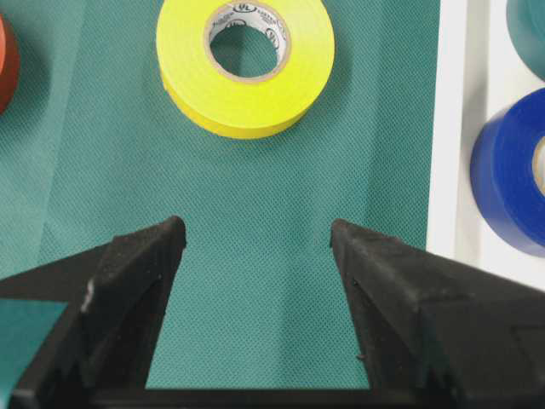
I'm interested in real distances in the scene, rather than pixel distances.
As the crow flies, point (406, 28) to point (513, 121) is 66 mm.
By my estimate, point (406, 28) is 259 mm from the camera.
Point (289, 221) lies at roughly 240 mm from the camera.
Between point (31, 104) and point (401, 290), the greater distance from the camera belongs to point (31, 104).
Point (25, 241) and point (399, 38) differ in depth, and the closer of them is point (25, 241).
The z-distance from the camera to point (513, 121) is 238 mm.
In the real scene, point (31, 104) and point (289, 221) are separated by 119 mm, point to point.
Between point (399, 38) and point (25, 241), the distance is 188 mm.
